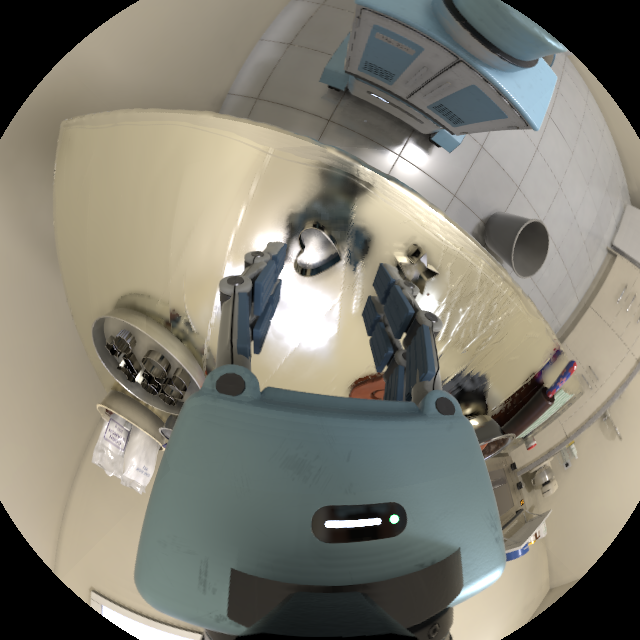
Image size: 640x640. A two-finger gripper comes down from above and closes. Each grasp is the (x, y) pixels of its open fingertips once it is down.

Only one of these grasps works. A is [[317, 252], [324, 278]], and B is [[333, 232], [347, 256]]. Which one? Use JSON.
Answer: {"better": "A", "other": "blocked"}

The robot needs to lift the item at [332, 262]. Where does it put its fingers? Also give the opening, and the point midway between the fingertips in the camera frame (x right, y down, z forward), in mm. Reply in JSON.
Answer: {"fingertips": [[283, 273], [356, 257]], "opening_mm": 66, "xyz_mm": [-1, -47, 187]}

